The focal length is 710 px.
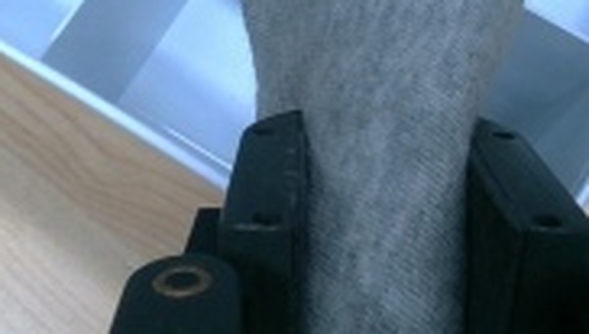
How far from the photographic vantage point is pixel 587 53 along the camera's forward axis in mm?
172

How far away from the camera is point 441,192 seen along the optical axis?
0.089m

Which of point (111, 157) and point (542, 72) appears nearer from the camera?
point (542, 72)

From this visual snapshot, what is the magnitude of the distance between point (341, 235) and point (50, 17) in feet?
0.582

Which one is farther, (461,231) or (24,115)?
(24,115)

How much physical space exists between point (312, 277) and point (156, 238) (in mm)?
140

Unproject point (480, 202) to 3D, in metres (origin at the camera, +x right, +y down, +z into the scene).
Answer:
(0.023, 0.004, 0.085)

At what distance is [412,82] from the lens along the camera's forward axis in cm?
9.0

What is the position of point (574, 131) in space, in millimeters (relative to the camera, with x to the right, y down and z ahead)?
(69, -9, 170)

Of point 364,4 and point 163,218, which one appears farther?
point 163,218

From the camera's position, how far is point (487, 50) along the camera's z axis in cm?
9.4

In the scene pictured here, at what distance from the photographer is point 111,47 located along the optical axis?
0.201 m

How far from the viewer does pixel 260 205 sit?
0.255 ft

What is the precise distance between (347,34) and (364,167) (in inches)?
0.71

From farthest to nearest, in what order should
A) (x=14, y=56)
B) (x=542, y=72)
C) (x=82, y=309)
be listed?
1. (x=82, y=309)
2. (x=542, y=72)
3. (x=14, y=56)

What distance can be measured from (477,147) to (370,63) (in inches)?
0.72

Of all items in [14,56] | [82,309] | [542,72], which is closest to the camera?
[14,56]

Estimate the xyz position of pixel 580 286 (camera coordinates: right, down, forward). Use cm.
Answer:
(3.0, 1.3, 7.3)

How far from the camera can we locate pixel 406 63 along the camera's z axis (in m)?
0.090

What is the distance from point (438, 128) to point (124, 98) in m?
0.155

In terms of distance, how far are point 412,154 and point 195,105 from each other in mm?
145

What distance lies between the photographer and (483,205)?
0.084 m

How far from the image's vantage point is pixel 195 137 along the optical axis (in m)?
0.223
